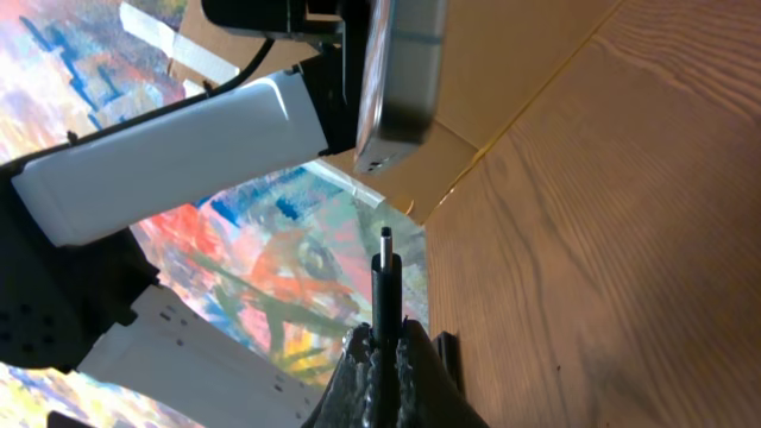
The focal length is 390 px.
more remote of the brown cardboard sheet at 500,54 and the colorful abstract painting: colorful abstract painting
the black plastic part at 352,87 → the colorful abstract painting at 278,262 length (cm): 81
